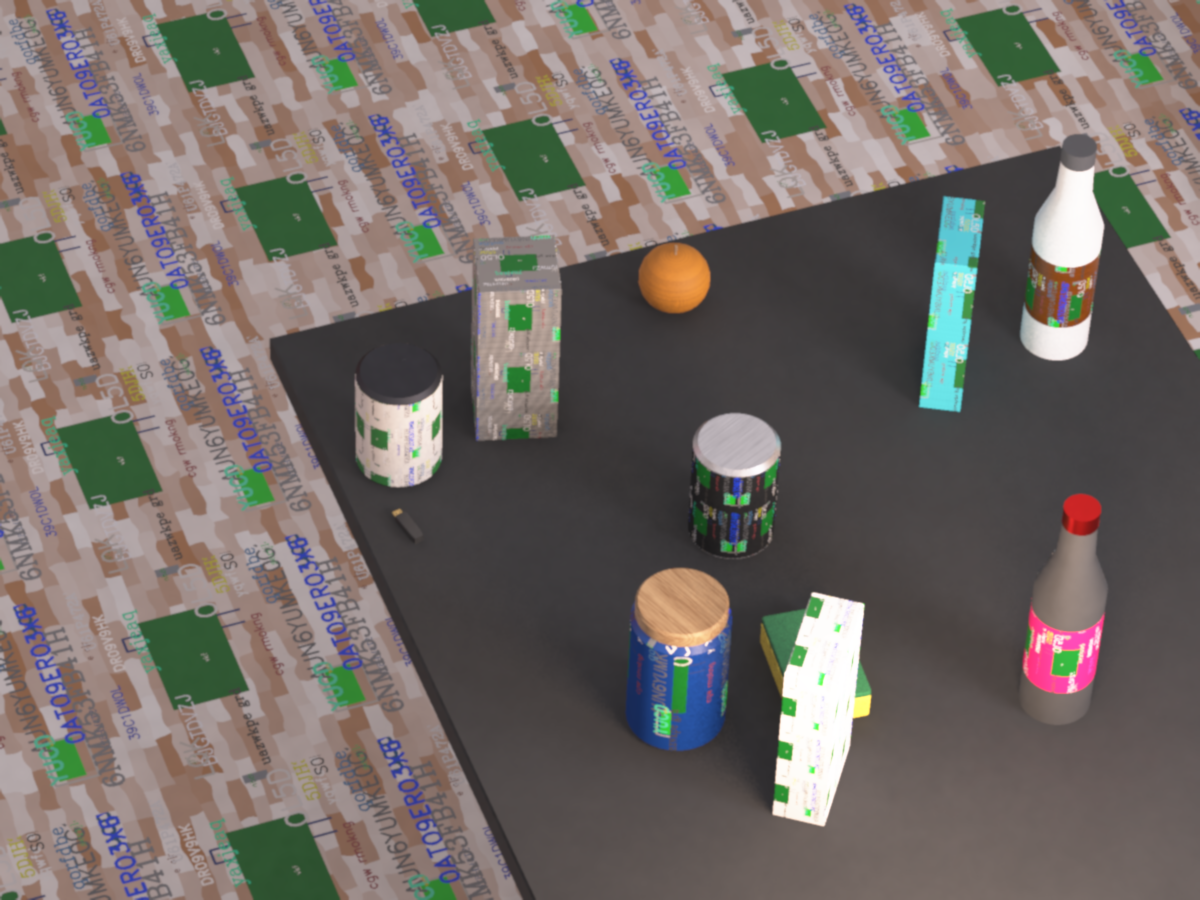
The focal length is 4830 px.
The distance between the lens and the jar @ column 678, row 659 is 388 cm.
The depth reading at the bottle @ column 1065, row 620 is 391 cm.
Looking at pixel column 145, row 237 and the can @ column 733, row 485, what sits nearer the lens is the can @ column 733, row 485.
